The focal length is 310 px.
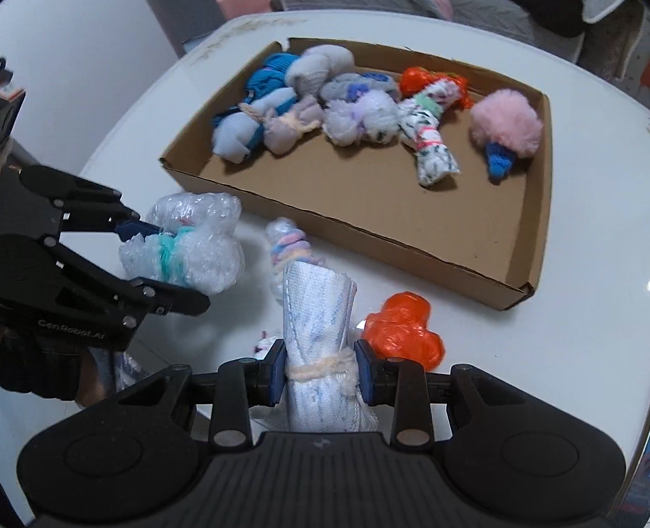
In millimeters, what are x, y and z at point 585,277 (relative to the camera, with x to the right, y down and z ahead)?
(181, 5, 157)

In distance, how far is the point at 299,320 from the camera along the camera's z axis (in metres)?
0.12

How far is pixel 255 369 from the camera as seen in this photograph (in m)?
0.10

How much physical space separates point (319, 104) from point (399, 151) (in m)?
0.08

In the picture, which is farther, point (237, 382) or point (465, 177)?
point (465, 177)

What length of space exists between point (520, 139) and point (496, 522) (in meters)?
0.23

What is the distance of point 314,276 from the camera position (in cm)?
12.9

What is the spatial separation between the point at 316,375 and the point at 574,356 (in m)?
0.16

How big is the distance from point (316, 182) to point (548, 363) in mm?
195

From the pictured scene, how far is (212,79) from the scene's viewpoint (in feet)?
0.99

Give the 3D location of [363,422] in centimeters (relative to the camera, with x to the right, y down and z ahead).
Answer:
(1.5, 6.2, 10.9)

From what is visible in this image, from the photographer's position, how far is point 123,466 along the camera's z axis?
0.04 meters

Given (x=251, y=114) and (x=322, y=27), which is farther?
(x=322, y=27)

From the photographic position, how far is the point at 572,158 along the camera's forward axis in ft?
0.65

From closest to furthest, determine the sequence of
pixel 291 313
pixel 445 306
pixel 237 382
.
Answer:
pixel 237 382 < pixel 291 313 < pixel 445 306

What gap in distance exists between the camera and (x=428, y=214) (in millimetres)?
192

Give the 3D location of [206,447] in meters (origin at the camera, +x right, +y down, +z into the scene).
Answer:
(-0.025, 0.038, 0.054)

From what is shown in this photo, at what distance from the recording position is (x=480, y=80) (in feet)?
0.75

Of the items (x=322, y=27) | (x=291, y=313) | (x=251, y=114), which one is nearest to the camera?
(x=291, y=313)

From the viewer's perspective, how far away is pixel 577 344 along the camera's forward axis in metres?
0.14

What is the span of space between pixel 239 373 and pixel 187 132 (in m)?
0.21

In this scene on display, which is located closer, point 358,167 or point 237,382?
point 237,382

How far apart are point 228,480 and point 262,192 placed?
7.82 inches
